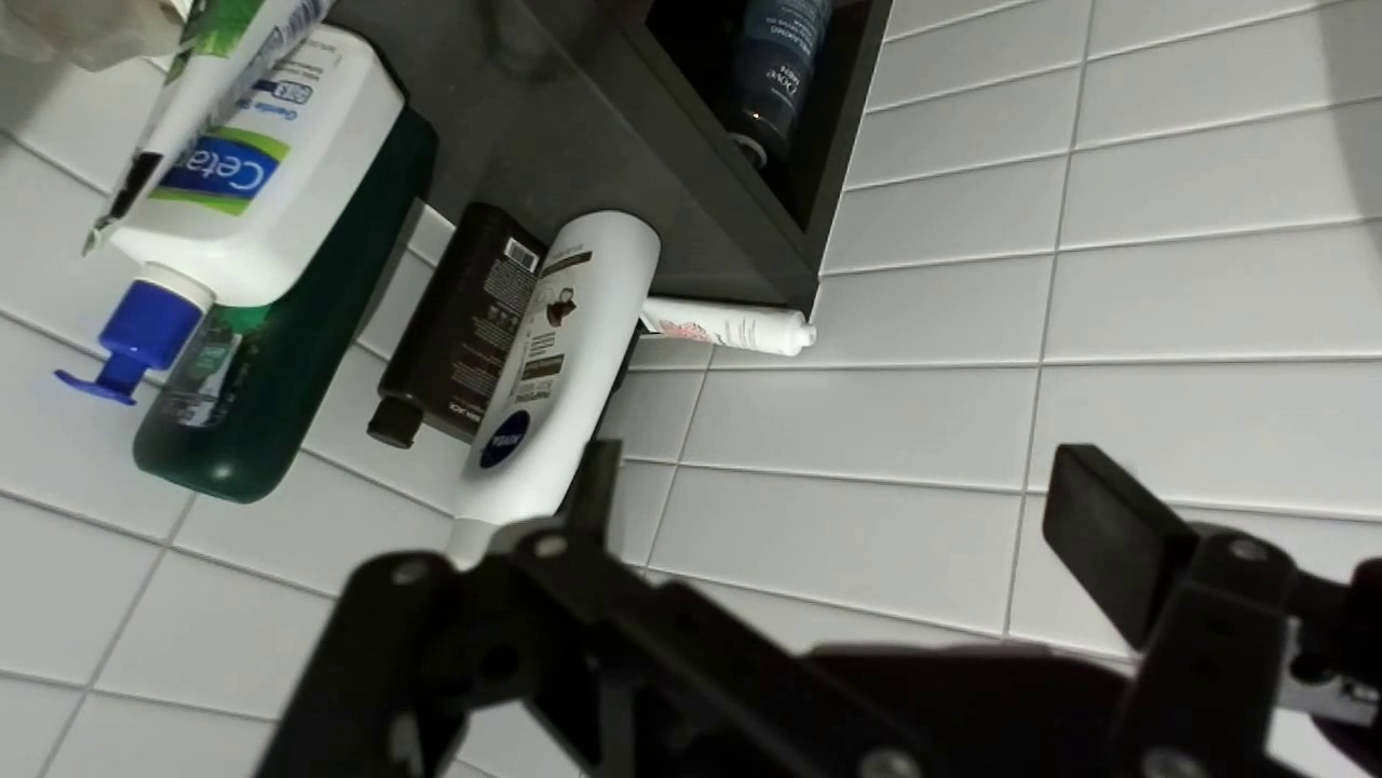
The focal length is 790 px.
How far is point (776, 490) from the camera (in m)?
0.510
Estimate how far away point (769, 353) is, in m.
0.528
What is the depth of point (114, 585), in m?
0.396
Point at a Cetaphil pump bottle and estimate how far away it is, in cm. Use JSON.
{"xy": [319, 162], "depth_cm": 36.6}
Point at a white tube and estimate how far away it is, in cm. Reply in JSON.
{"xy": [745, 326], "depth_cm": 51.7}
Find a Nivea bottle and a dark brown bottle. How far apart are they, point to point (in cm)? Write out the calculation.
Nivea bottle: pixel (561, 357), depth ≈ 44.1 cm
Dark brown bottle: pixel (464, 314), depth ≈ 48.7 cm
Gap across the image ≈ 7.3 cm
Depth gap = 48.7 - 44.1 = 4.6 cm
Total distance = √(gap across the image² + depth gap²) = √(7.3² + 4.6²) = 8.6 cm
